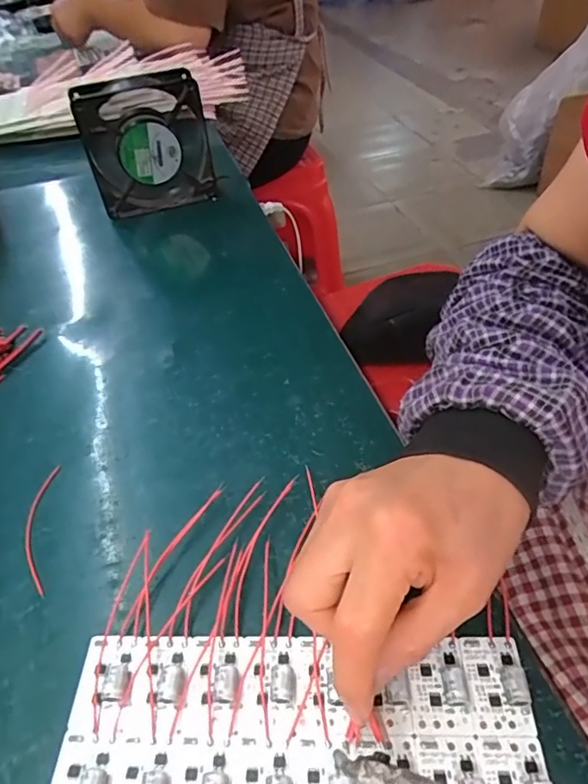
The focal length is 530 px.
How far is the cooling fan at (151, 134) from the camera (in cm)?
52.7
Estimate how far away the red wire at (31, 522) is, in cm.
31.2
